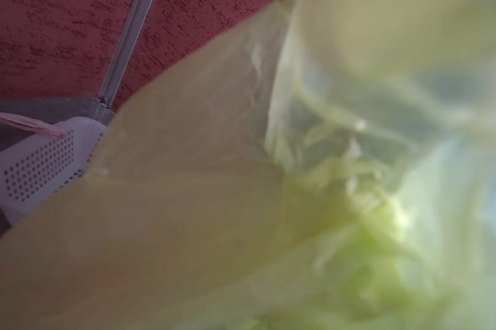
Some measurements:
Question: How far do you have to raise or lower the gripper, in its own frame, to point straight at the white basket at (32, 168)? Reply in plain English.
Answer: Move the gripper 5.3 cm down.

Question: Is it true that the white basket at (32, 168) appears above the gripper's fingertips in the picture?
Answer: Yes.

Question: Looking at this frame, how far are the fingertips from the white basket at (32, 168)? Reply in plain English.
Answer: Estimated at 44.9 cm.

